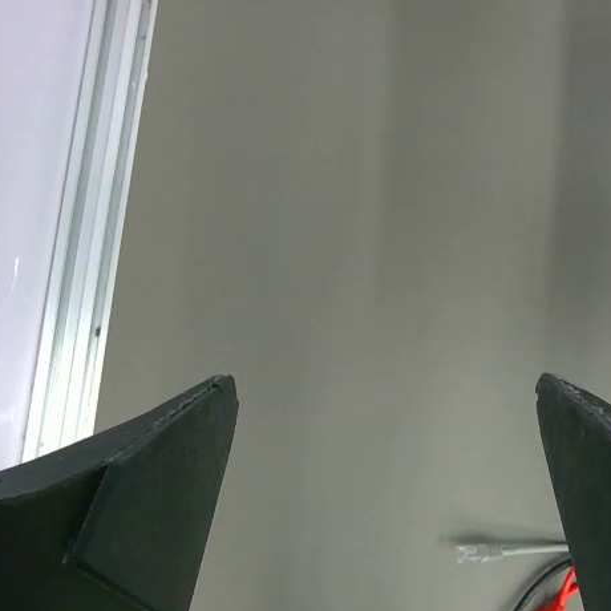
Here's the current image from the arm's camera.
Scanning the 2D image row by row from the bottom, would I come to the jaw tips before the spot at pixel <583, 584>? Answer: no
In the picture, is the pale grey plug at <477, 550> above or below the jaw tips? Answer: below
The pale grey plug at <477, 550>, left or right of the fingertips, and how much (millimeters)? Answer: 85 right
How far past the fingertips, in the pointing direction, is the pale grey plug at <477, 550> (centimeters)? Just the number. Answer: 6.0
